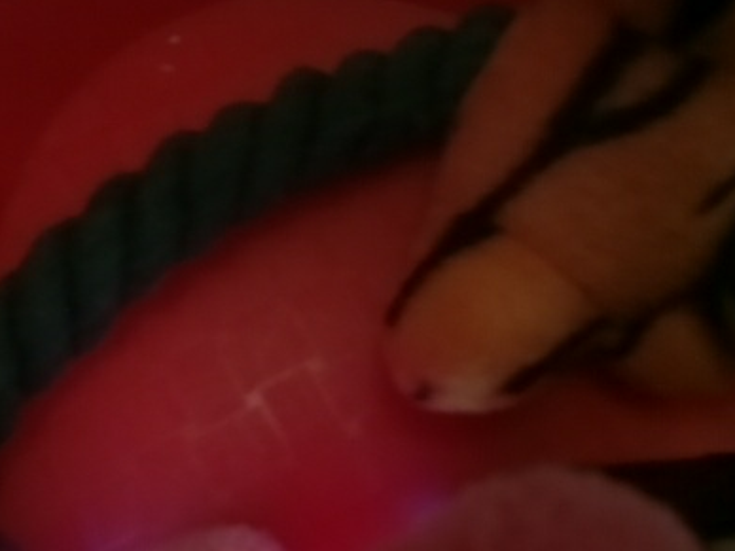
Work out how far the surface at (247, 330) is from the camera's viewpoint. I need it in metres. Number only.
0.069

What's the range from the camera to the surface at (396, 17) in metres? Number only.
0.080

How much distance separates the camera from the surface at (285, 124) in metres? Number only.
0.066

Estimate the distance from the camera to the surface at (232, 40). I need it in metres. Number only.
0.078

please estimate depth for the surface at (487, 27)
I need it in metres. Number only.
0.068

